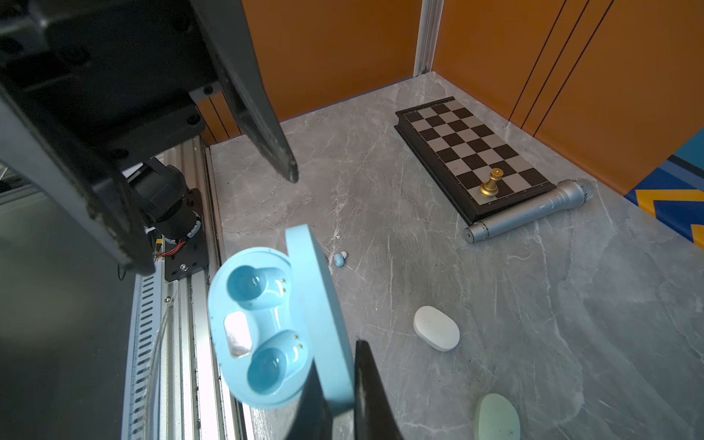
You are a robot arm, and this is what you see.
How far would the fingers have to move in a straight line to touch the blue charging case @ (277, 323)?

3 centimeters

